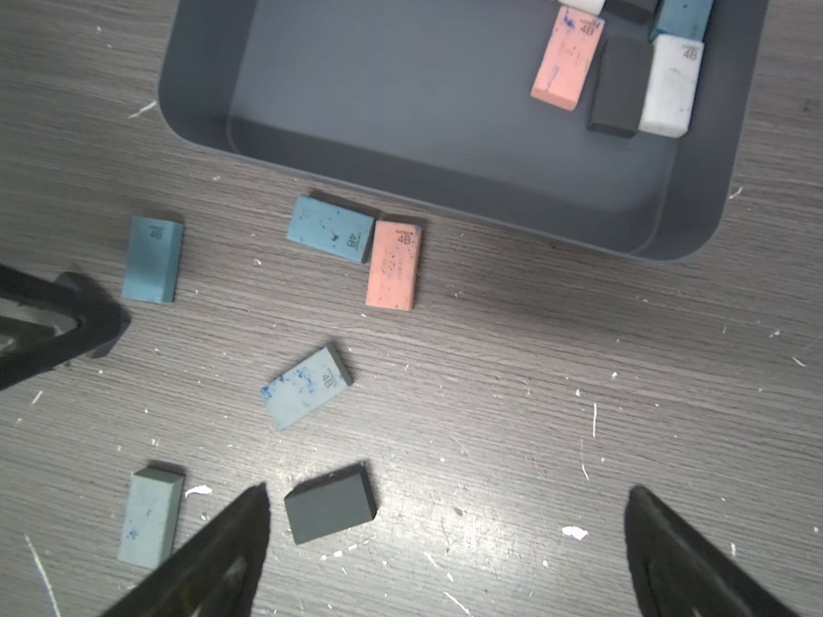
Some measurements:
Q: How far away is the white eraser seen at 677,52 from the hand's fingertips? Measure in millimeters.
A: 226
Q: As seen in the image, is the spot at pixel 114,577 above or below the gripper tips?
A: below
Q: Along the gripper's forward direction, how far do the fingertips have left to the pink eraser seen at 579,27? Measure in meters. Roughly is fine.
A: 0.17
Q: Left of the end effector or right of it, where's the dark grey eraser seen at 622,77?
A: right
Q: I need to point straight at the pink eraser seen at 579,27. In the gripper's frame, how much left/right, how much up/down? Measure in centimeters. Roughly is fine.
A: right by 6; up by 12
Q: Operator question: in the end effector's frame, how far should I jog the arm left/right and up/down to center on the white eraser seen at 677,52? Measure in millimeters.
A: right by 115; up by 107
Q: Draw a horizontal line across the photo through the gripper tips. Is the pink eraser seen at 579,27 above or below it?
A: above
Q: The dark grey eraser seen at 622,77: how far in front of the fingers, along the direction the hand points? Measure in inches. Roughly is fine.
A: 6
